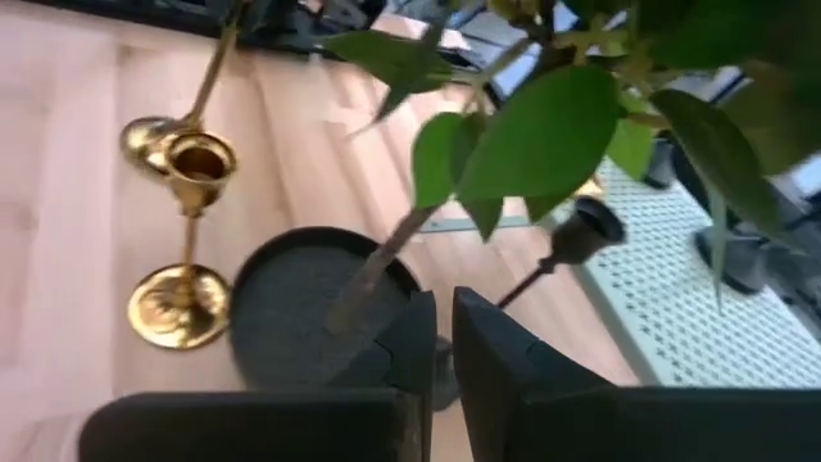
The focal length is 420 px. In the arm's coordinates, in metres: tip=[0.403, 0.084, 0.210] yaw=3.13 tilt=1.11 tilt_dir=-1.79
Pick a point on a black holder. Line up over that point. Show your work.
Black holder: at (563, 250)
Where the gripper would land: (446, 303)
Offset right in the image ≈ 0.099 m
Offset up in the image ≈ 0.080 m
Image right, in the arm's axes = (cos(yaw), sin(yaw)) = (cos(3.13), sin(3.13)) = (-1.000, 0.012)
Image up, in the arm's axes = (-sin(yaw), cos(yaw)) = (-0.012, -1.000)
Move = offset right * image right + offset up * image up = 0.099 * (-1.000, 0.012) + 0.080 * (-0.012, -1.000) = (-0.100, -0.079) m
Target = tip + move = (0.403, 0.084) + (-0.100, -0.079) = (0.303, 0.005) m
Distance to move = sqrt((-0.100)^2 + (-0.079)^2) = 0.127 m
Lined up before moving (within 0.02 m)? 0.127 >= 0.02, so no
